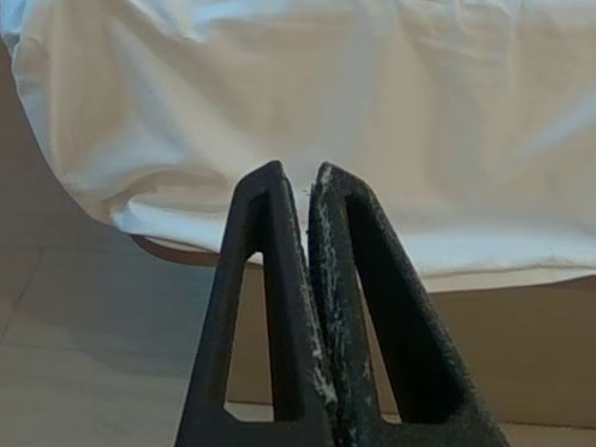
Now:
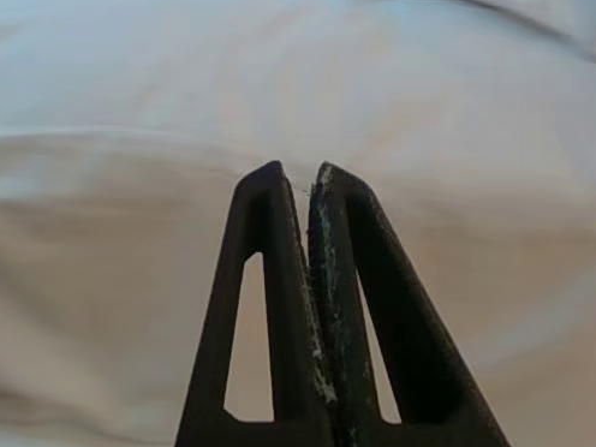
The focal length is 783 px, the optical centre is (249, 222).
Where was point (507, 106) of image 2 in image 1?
out of view
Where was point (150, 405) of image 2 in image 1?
hidden
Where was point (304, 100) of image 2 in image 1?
out of view
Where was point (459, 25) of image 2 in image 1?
out of view
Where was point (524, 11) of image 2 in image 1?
out of view
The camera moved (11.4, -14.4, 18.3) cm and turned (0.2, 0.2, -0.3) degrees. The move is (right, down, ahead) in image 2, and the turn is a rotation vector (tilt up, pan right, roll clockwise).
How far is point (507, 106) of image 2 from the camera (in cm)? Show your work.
Match in image 1: out of view, so can't triangulate
Depth ~ 40.4 cm
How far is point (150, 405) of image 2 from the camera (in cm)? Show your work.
Match in image 1: hidden, so can't triangulate
Depth ~ 48.9 cm
